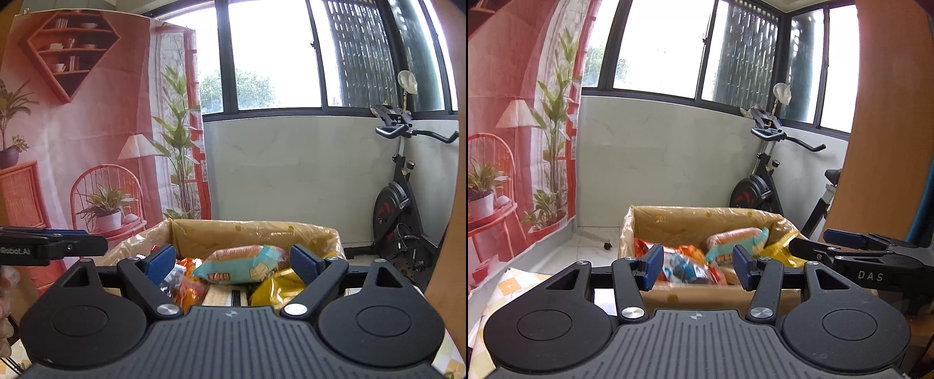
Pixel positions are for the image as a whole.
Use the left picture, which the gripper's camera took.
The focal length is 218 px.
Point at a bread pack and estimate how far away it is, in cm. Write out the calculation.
Position in the image: (245, 264)
Edge pixels: (238, 246), (242, 284)
Span in the image = √((242 - 238)² + (284 - 246)²) = 38 px
True span ≈ 4.7 cm
Depth = focal length · true span / span in the image = 218 · 4.7 / 38 = 27.0 cm
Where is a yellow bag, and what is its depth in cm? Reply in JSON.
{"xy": [277, 287], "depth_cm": 20.1}
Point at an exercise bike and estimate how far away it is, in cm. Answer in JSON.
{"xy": [399, 210], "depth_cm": 92.4}
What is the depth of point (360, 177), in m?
1.391
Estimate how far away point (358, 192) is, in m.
1.421
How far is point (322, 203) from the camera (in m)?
1.520
